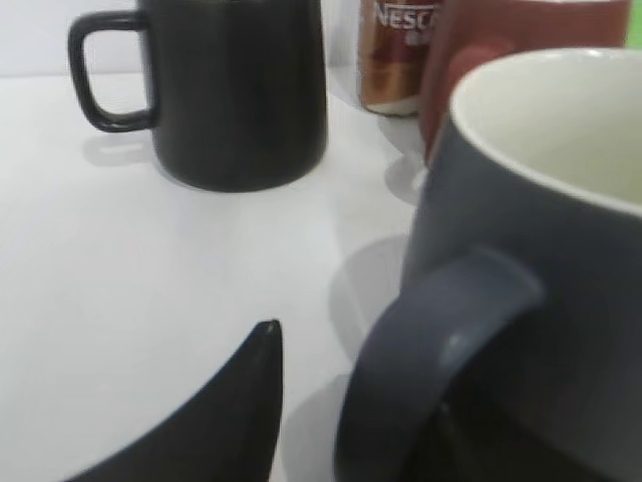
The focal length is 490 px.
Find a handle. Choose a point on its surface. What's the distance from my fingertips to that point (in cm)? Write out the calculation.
Where the fingertips would meet: at (332, 370), depth: about 12.0 cm
Handle: at (448, 298), depth: about 8.5 cm
Ahead = object depth - fingertip depth = 8.5 - 12.0 = -3.5 cm
Right of the fingertips: about 1.9 cm
Down from the fingertips: about -2.3 cm
Straight-line distance = sqrt(ahead^2 + right^2 + down^2) = sqrt((-3.5)^2 + 1.9^2 + (-2.3)^2) = 4.6 cm
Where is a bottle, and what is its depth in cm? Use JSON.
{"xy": [397, 27], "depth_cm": 28.2}
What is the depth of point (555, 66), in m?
0.127
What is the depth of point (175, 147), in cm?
23.2
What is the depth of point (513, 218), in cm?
8.8
